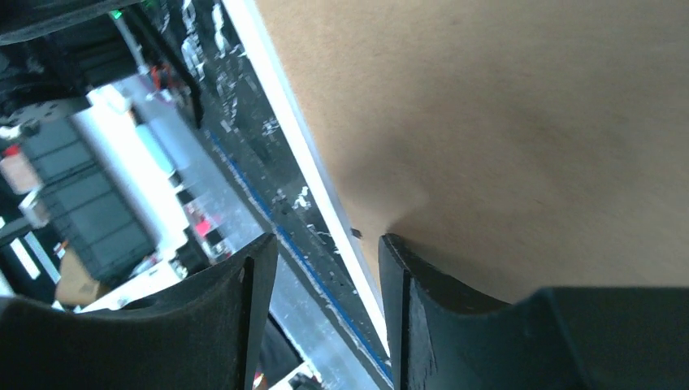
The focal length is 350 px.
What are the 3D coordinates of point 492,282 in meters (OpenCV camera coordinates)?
(0.048, 0.027, 0.114)

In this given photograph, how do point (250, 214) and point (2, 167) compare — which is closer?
point (250, 214)

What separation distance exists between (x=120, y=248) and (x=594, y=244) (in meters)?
2.41

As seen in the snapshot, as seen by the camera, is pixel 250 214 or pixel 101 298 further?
pixel 101 298

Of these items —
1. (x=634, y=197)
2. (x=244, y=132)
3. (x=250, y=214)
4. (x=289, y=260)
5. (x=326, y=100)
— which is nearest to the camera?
(x=634, y=197)

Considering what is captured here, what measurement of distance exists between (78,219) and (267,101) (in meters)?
2.34

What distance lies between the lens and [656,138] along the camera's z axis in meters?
0.06

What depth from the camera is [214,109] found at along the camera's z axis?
28.4 centimetres

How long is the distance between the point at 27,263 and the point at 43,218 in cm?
45.4

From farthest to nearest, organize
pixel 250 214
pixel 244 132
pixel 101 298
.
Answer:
pixel 101 298 > pixel 250 214 > pixel 244 132

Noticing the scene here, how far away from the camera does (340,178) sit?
15.6 cm

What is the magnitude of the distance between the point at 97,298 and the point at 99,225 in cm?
44.4

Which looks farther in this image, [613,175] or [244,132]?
[244,132]

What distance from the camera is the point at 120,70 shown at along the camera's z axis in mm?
319

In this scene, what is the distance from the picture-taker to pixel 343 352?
39.3 centimetres

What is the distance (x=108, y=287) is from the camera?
207.9cm

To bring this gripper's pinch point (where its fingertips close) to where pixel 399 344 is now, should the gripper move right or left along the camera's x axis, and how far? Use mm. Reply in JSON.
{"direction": "right", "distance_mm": 23}

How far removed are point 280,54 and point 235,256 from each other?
0.260ft

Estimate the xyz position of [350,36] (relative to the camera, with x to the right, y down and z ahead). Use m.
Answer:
(0.002, -0.047, 0.103)

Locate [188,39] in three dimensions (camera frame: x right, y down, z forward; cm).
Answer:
(-10.7, -10.9, 24.0)

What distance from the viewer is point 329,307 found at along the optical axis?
0.32 metres

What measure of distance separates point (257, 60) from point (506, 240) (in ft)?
0.39

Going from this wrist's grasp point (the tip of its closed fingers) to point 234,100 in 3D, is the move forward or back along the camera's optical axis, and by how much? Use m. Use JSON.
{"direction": "forward", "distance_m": 0.087}

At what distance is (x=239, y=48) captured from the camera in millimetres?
187

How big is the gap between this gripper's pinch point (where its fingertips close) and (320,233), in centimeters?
9.5

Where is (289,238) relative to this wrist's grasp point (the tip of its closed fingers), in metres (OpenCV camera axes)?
(-0.043, 0.019, 0.171)

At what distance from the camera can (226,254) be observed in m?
0.81
